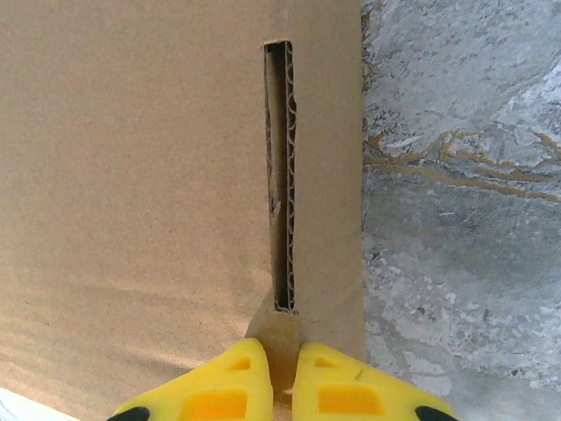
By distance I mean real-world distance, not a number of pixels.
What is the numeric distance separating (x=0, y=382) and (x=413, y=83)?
0.289 meters

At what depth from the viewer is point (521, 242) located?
11.1cm

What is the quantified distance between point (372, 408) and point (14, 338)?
23.0 cm

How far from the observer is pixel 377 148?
0.424 feet

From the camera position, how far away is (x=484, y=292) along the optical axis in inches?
4.57

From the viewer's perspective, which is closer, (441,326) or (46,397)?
(441,326)

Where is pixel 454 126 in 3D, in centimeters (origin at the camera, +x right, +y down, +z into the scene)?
(5.2, -2.5, 11.8)

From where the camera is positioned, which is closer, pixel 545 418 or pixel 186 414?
pixel 186 414

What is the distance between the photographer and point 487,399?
11.7cm

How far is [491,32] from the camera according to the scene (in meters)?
0.112

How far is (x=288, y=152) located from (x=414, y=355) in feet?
0.261

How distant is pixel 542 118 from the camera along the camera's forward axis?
107 millimetres

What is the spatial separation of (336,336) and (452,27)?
9.8 centimetres

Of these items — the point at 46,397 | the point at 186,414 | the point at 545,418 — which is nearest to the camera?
the point at 186,414

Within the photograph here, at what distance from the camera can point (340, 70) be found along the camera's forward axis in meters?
0.118

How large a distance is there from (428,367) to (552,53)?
0.098m

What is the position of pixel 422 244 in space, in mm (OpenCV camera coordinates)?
(45, 11, 124)

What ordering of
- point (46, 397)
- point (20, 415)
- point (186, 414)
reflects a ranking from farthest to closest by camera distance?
point (20, 415)
point (46, 397)
point (186, 414)

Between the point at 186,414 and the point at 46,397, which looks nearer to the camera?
the point at 186,414

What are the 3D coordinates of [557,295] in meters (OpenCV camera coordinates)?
(0.077, 0.024, 0.107)

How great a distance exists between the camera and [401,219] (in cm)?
12.7

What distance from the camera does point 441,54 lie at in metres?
0.118

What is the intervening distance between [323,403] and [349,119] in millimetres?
84
